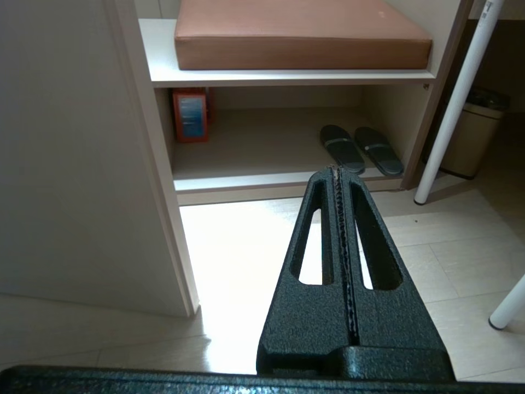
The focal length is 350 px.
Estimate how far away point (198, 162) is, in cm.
120.2
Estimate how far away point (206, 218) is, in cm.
108.1
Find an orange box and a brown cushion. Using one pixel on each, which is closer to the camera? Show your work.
Orange box: at (190, 114), depth: about 117.5 cm
Brown cushion: at (299, 33), depth: about 90.6 cm
Comparison: 90.6 < 117.5
Closer: brown cushion
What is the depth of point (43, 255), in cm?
72.7
